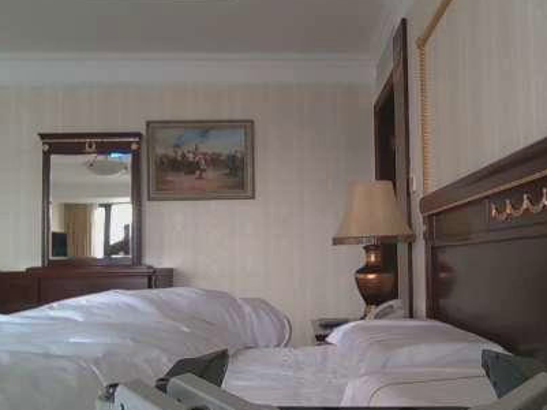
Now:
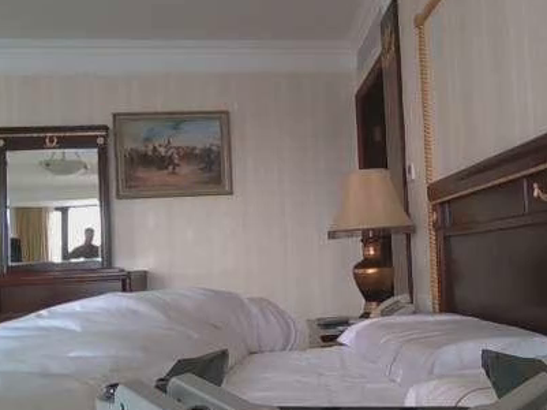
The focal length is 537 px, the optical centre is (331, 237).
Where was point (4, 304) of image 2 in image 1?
[43, 294]
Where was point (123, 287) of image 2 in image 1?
[148, 283]
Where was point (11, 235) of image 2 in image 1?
[56, 231]
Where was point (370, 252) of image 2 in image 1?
[371, 258]
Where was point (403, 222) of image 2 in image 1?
[402, 231]
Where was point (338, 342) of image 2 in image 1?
[328, 341]
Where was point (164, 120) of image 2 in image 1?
[193, 128]
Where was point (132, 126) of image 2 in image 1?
[164, 133]
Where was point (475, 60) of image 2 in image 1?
[460, 85]
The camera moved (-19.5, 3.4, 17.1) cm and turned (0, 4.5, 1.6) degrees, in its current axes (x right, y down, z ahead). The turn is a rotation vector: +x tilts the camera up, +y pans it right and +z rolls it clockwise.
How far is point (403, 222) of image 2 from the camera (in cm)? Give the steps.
In image 1: (402, 231)
Lens distortion: small
Without the rotation = (402, 231) rotated by (0, -4.5, -1.6) degrees = (359, 230)
Shift in x = 359 − 403 = -44 px
Pixels from centre = 359 − 331 = 28 px
Depth = (focal length × move right − pixels from centre × move ahead) / shift = (537 × (-19.5) − 28 × 17.1) / (-44) = (-10471.5 − 478.8) / (-44) = -10950.3 / (-44) = 248.9 cm
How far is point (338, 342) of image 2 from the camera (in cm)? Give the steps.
In image 1: (328, 341)
Lens distortion: small
Without the rotation = (328, 341) rotated by (0, -4.5, -1.6) degrees = (289, 342)
Shift in x = 289 − 338 = -49 px
Pixels from centre = 289 − 331 = -42 px
Depth = (focal length × move right − pixels from centre × move ahead) / shift = (537 × (-19.5) − (-42) × 17.1) / (-49) = (-10471.5 − (-718.2)) / (-49) = -9753.3 / (-49) = 199.0 cm
